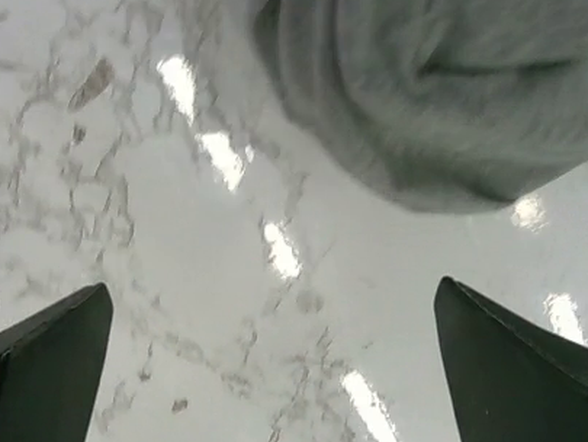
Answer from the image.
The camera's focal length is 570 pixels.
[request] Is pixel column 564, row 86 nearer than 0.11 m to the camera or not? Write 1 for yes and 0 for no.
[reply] 0
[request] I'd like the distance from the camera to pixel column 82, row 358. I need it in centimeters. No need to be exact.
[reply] 12 cm
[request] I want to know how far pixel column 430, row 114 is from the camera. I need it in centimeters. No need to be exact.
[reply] 16 cm
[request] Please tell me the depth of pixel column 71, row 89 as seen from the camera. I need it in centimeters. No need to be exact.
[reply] 23 cm
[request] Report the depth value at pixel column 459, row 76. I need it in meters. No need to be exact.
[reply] 0.16 m
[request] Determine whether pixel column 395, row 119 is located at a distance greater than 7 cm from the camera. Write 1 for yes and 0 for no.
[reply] 1
